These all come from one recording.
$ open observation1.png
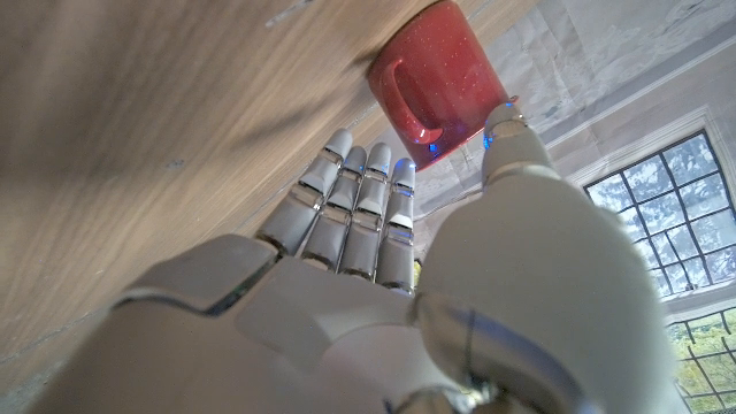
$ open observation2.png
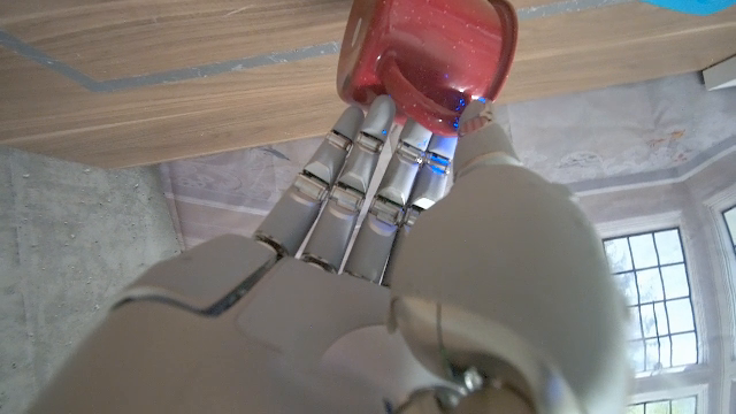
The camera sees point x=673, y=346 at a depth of 21 in.
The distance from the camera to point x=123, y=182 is 22 in.
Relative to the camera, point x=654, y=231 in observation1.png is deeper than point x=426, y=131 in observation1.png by 12 in.
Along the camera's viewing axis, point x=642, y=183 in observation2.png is 21 in out.
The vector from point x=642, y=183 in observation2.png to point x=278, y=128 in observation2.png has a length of 30 in.
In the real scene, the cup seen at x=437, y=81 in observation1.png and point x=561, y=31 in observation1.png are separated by 17 in, point to point.
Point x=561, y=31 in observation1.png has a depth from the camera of 17 in.
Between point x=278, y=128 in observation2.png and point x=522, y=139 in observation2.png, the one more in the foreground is point x=278, y=128 in observation2.png.
